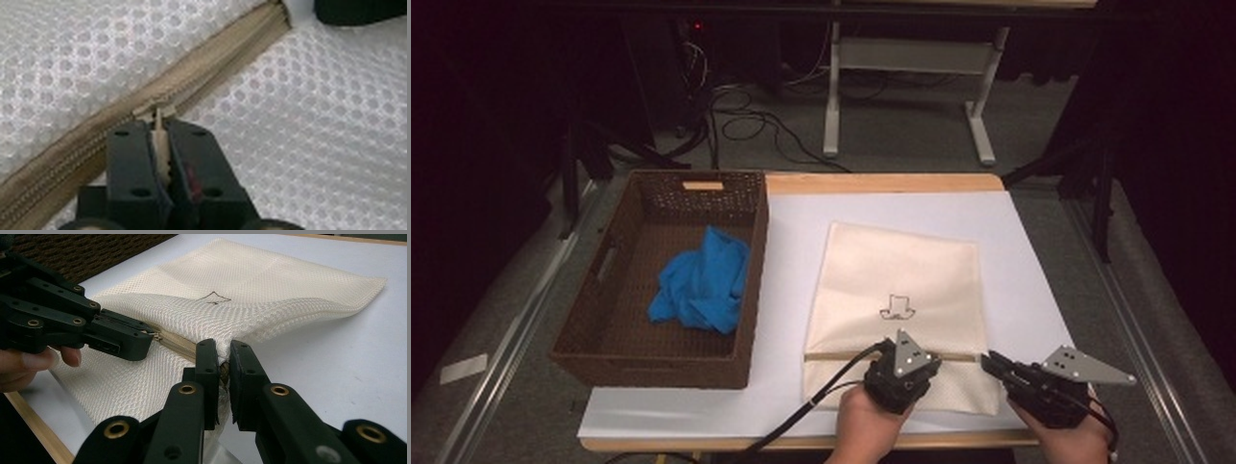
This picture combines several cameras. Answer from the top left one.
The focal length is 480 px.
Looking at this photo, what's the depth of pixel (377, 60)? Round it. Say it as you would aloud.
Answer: Seventeen centimetres
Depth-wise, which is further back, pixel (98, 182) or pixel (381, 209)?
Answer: Pixel (381, 209)
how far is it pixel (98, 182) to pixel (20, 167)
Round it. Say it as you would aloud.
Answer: Two centimetres
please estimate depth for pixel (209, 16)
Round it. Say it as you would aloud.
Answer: Fourteen centimetres
